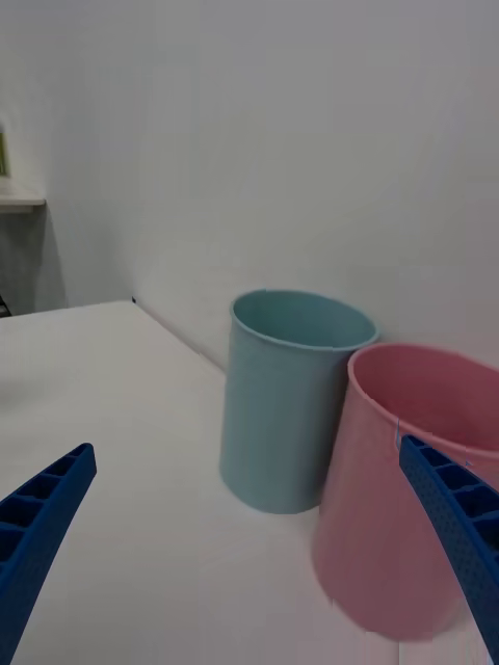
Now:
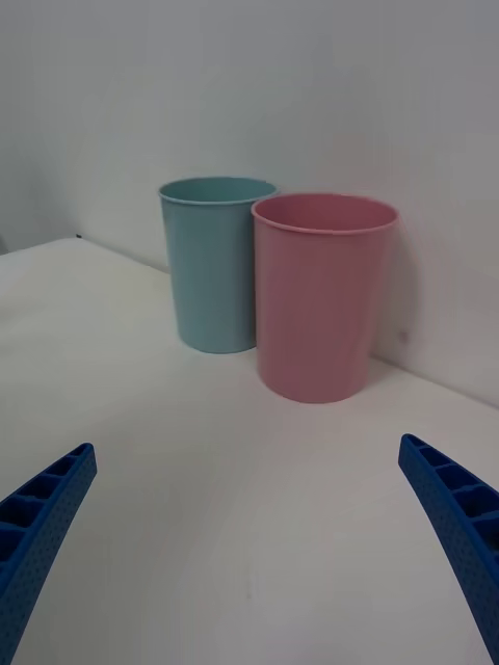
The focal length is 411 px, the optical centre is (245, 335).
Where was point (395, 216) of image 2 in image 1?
out of view
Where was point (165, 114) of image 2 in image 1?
[252, 206]
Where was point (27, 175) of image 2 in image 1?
[96, 228]
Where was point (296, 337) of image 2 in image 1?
[380, 552]
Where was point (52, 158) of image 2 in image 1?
[123, 219]
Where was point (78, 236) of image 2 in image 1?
[133, 300]
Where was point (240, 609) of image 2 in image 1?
out of view
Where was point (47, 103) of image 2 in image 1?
[130, 167]
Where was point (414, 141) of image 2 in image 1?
out of view
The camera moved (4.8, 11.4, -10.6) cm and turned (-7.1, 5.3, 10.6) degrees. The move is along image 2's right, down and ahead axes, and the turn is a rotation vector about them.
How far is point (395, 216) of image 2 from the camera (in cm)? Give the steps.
Match in image 1: out of view, so can't triangulate
Depth by eye ≈ 44.1 cm
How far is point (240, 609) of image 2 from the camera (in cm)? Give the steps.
Match in image 1: out of view, so can't triangulate
Depth by eye ≈ 31.0 cm
